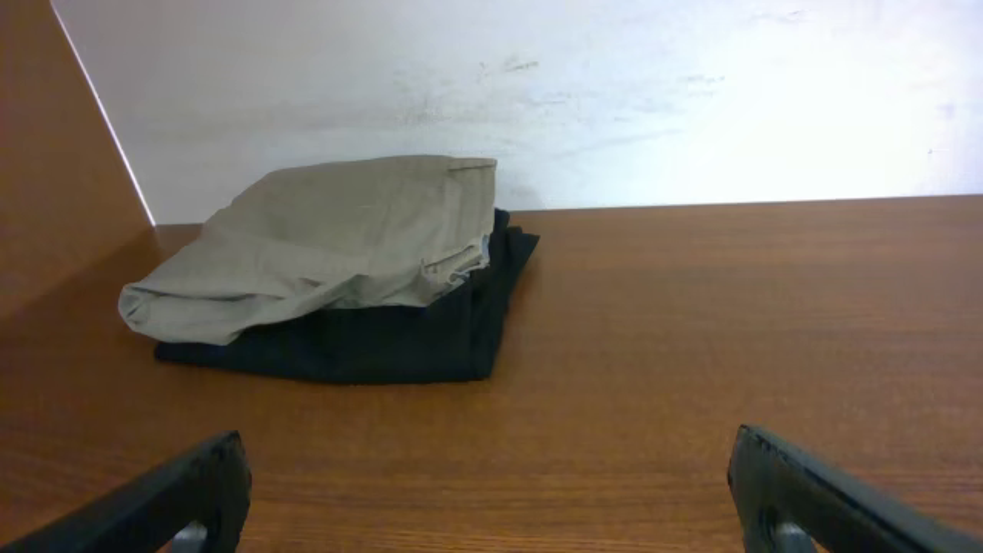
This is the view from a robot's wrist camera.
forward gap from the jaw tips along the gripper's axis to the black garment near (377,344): 23.4 cm
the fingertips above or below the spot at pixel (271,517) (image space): above
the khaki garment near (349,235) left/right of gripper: left
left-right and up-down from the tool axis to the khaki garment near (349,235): 12.7 cm to the left, 8.8 cm down
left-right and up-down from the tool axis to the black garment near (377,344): 8.5 cm to the left, 13.2 cm down
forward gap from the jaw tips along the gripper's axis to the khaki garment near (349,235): 34.1 cm
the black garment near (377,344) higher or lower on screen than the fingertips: higher
